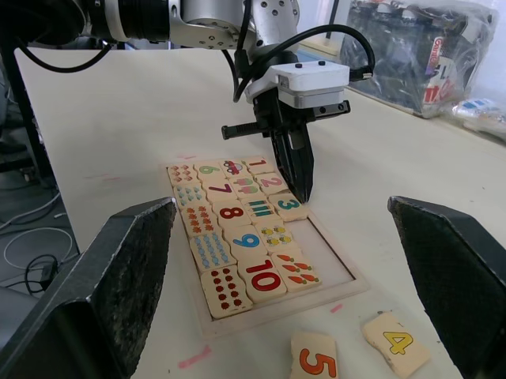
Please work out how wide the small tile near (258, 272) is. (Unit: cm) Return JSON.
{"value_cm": 2.6}
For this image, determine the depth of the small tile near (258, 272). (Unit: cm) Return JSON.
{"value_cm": 22.6}
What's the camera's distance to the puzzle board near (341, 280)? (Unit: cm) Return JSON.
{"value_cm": 23.5}
